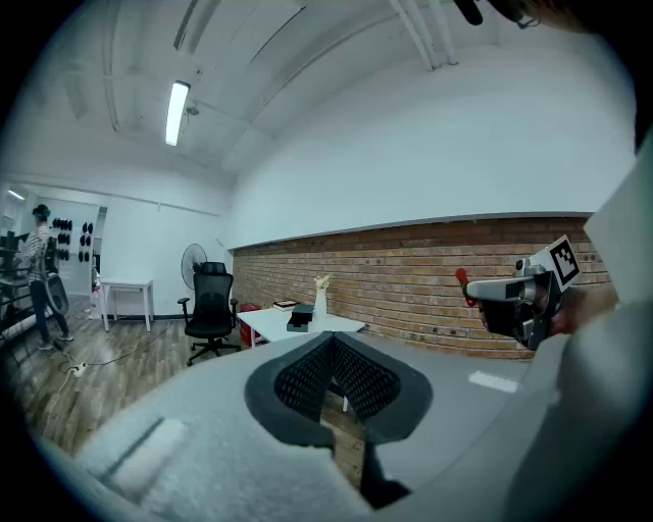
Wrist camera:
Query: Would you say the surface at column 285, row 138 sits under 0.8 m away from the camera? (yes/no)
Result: no
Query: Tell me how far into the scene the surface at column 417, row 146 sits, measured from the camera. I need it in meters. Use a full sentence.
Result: Along the camera's viewing axis, the surface at column 417, row 146 is 0.77 m out.
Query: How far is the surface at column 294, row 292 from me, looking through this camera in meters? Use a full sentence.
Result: By my estimate, the surface at column 294, row 292 is 1.59 m from the camera.
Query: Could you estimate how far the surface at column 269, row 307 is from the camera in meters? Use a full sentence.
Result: From the lens, the surface at column 269, row 307 is about 1.88 m away.
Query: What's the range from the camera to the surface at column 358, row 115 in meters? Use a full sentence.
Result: The scene depth at the surface at column 358, row 115 is 1.06 m.
